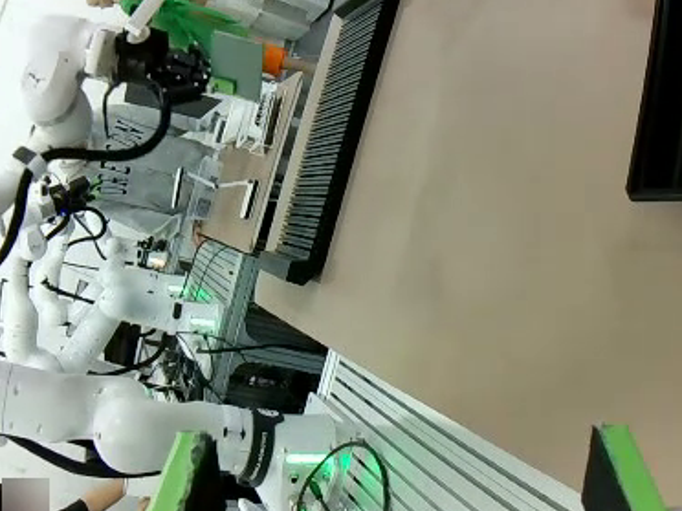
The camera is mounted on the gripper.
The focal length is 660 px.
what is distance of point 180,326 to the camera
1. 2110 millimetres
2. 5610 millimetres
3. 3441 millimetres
1
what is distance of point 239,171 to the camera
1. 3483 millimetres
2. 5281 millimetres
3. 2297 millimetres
3
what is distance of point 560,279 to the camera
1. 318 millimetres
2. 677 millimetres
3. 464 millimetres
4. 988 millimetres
3
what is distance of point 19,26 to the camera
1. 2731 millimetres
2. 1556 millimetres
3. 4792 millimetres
3
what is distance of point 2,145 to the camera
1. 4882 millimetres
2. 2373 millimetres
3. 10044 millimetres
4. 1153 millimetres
1
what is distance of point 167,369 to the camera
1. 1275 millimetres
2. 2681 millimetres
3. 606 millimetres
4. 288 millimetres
2
